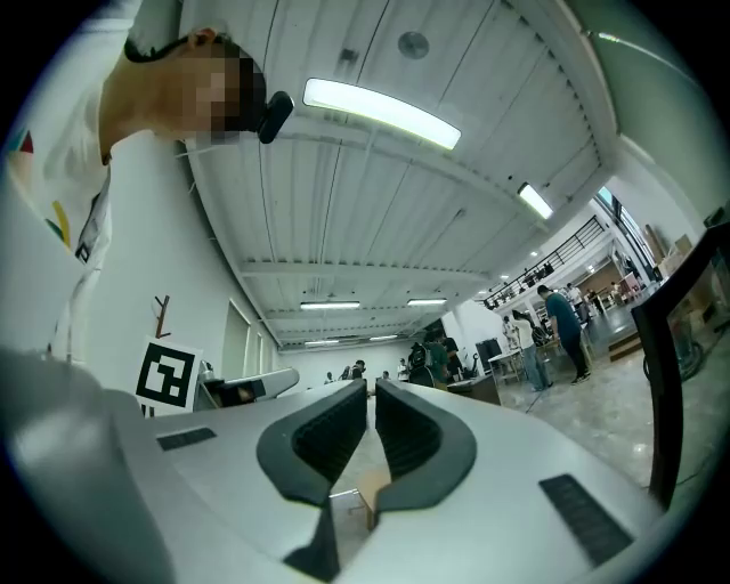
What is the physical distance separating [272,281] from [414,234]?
2.596 metres

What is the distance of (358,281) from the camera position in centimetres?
340.6

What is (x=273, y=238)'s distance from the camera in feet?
6.818

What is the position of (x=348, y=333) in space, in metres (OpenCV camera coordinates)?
(-0.609, 1.223, 5.227)

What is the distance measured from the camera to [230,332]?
2.663 meters

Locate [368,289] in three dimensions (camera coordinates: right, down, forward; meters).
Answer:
(0.019, -0.110, 3.772)

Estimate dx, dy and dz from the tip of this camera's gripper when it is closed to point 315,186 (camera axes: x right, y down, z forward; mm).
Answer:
(-547, -1186, 1489)

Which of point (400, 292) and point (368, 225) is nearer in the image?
point (368, 225)

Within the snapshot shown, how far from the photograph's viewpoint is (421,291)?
434.3 centimetres

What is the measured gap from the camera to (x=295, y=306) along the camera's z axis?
394.2cm

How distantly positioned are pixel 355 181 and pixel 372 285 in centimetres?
227.1

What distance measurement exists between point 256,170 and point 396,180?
1.452 metres

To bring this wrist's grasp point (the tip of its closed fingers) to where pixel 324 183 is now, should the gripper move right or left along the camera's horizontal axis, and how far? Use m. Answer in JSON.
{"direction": "left", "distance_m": 0.447}

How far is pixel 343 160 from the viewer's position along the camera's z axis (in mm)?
1401

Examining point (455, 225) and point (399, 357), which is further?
point (399, 357)

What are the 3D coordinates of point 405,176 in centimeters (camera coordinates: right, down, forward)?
(40.7, -128.8, 164.3)

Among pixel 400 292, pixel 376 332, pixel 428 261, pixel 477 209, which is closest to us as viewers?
pixel 477 209

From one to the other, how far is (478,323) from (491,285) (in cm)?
126.9

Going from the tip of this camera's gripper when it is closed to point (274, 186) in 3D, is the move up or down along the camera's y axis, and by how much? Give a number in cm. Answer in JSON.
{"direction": "up", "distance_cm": 116.7}

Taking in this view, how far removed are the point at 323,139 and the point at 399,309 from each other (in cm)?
438.7

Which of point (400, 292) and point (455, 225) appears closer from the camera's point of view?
point (455, 225)

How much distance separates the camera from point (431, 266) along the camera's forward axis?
132.75 inches

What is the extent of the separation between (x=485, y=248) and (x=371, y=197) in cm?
264.9

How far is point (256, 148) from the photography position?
1102 millimetres

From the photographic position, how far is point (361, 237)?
238.4cm

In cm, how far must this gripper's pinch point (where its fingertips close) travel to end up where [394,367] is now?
568.8

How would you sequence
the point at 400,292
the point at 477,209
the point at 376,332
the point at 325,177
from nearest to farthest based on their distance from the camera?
the point at 325,177
the point at 477,209
the point at 400,292
the point at 376,332
